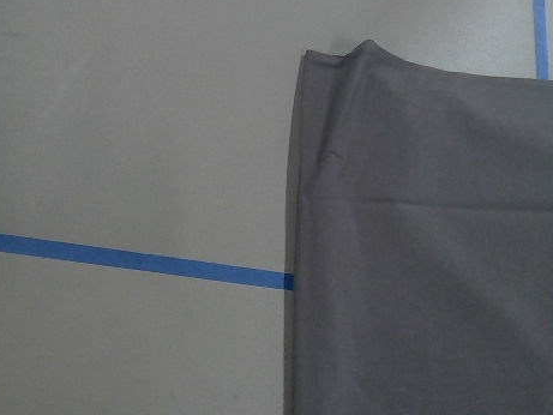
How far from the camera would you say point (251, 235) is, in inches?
13.3 in
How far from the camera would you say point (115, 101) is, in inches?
13.6 in
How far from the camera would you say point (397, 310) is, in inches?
13.2 in
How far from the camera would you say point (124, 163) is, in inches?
13.2 in
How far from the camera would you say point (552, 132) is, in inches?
15.5 in
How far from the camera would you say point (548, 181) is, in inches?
15.0 in
